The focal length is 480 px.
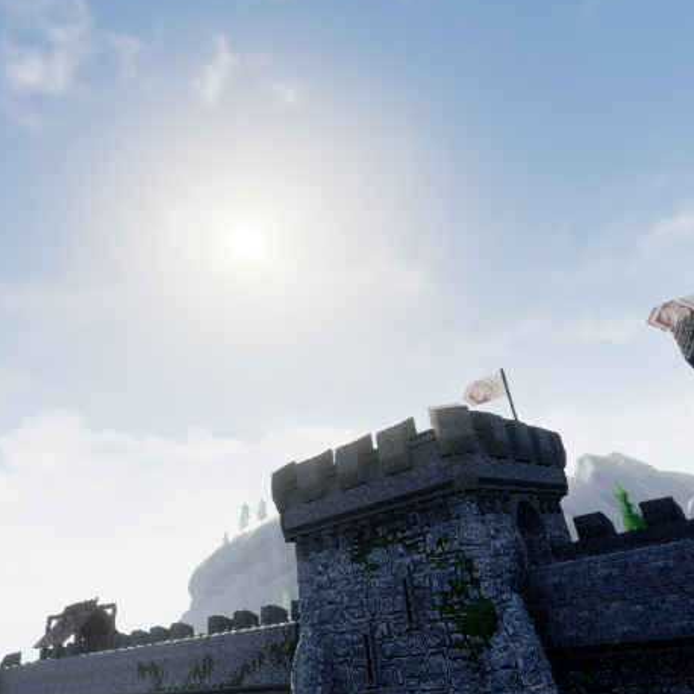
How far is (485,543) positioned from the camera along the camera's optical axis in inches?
740

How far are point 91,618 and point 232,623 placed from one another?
677 inches

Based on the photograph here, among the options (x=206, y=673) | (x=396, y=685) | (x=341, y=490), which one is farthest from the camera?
(x=206, y=673)

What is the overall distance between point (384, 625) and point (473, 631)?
13.2 feet

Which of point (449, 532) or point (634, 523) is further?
point (634, 523)

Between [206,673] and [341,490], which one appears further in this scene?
[206,673]

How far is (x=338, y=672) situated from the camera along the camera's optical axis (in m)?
21.3

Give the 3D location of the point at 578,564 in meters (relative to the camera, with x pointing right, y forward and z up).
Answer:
(8.70, 18.36, -8.05)

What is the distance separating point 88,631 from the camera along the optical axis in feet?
161

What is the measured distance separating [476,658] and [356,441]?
8936 mm

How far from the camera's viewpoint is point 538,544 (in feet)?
75.1

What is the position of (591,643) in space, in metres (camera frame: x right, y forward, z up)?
(8.67, 17.54, -10.31)

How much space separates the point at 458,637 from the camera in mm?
18137

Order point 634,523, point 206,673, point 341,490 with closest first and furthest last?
1. point 341,490
2. point 634,523
3. point 206,673

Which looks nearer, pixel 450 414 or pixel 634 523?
pixel 450 414

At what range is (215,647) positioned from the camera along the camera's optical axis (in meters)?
30.8

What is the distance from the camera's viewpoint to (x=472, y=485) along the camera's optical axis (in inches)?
743

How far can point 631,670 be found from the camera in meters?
17.0

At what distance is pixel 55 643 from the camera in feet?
146

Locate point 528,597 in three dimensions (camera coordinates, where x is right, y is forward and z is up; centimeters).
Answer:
(712, 1937, -963)

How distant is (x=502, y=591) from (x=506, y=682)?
2.61 meters

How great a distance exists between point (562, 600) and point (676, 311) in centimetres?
1442

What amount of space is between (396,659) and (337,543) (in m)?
4.98
